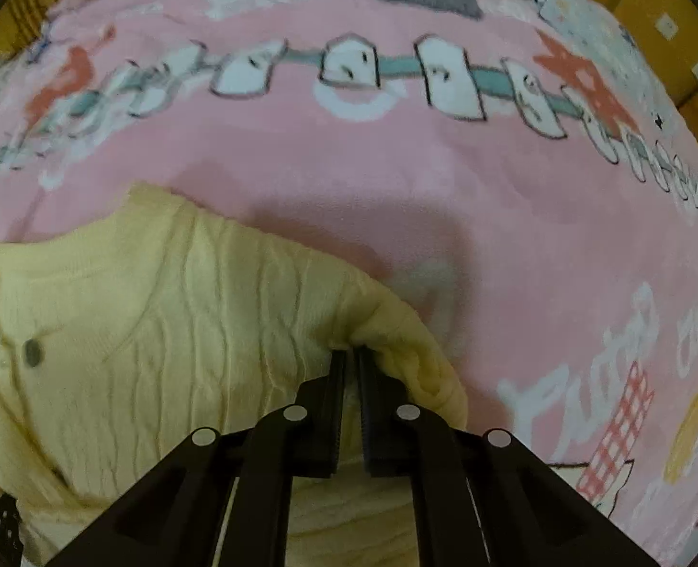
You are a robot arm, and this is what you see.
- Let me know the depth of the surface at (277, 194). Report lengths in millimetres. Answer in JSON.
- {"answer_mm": 125}
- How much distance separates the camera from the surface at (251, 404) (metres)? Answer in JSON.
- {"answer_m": 0.105}
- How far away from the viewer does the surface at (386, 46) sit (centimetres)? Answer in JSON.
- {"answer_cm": 15.3}
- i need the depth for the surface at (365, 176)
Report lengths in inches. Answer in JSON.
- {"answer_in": 5.1}
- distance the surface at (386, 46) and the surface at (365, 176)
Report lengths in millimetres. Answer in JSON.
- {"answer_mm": 118}
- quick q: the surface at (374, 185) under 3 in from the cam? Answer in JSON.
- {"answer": false}
